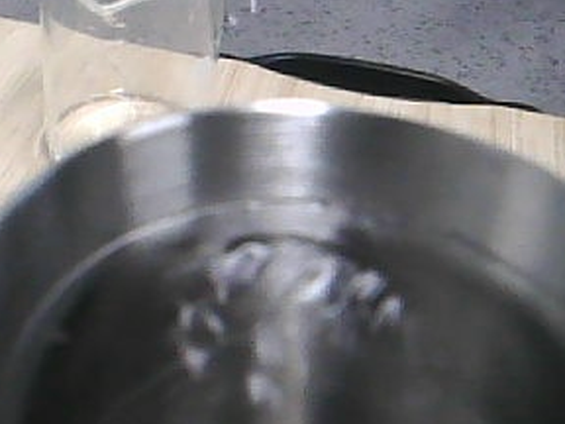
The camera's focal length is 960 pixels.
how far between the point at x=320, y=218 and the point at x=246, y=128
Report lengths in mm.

16 mm

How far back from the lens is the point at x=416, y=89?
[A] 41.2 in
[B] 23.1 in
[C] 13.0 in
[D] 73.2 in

C

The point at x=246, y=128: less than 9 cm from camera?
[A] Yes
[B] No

B

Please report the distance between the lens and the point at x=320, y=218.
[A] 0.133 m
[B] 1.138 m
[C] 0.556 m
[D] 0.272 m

A

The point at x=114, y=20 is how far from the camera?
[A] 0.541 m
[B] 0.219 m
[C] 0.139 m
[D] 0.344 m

B

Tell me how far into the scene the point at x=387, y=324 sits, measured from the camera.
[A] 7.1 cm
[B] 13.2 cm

B

